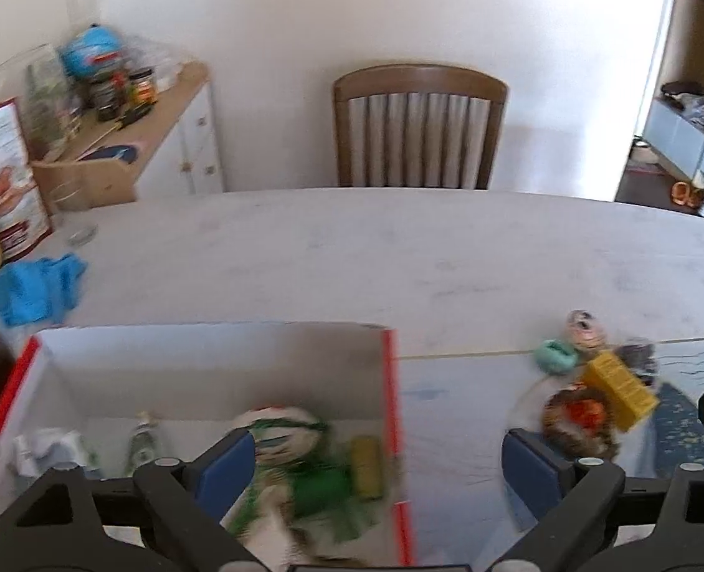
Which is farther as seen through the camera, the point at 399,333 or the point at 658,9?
the point at 658,9

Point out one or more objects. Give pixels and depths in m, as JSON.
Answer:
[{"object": "sideboard", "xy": [161, 121], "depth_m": 0.847}, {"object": "white table", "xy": [385, 258], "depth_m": 0.531}, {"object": "blue mat", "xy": [696, 439], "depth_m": 0.333}, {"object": "wooden chair", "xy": [419, 124], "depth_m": 1.192}, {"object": "green-and-white toy", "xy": [285, 439], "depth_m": 0.295}, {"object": "red-and-white box", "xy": [391, 395], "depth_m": 0.262}]

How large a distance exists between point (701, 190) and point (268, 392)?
9.323 feet

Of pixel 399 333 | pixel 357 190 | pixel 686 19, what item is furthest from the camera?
pixel 686 19

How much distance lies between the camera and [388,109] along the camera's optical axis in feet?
3.787

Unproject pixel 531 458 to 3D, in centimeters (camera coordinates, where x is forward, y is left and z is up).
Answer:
(11.1, -4.7, -4.5)

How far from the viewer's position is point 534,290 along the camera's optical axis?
19.37 inches

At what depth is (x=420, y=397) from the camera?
1.272 ft

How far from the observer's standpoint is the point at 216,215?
0.605 meters

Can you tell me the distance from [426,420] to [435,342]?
0.292 ft

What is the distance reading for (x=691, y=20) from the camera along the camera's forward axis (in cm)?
204.4

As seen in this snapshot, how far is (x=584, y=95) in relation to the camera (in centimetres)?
118.7

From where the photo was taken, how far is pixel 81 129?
0.857 meters

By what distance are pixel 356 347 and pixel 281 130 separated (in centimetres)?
105.7

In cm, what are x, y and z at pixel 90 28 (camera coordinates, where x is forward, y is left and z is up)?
(89.2, 65.5, 65.0)

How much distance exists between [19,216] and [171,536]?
661mm

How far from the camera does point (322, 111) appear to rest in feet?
3.972

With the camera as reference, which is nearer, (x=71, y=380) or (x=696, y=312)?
(x=71, y=380)
